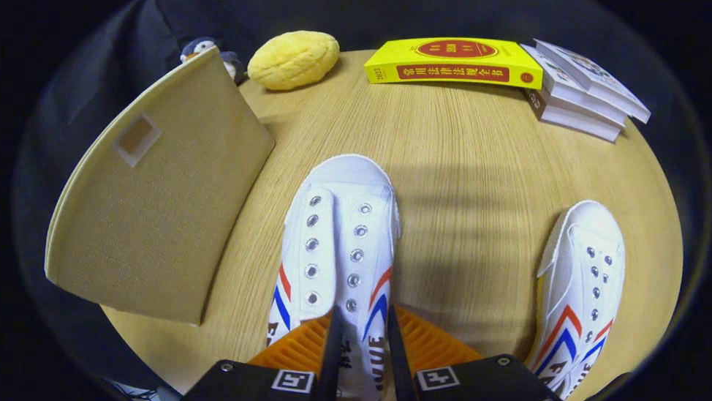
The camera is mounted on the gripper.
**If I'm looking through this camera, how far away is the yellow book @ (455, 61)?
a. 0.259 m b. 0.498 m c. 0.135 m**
a

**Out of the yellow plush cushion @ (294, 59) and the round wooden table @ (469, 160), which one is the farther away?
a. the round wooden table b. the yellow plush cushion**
b

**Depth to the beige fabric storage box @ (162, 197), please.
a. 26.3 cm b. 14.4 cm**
b

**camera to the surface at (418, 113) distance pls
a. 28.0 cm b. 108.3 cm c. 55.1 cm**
a

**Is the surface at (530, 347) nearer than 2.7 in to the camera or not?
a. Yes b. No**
b

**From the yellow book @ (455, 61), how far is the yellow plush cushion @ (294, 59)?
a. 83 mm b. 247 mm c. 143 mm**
b

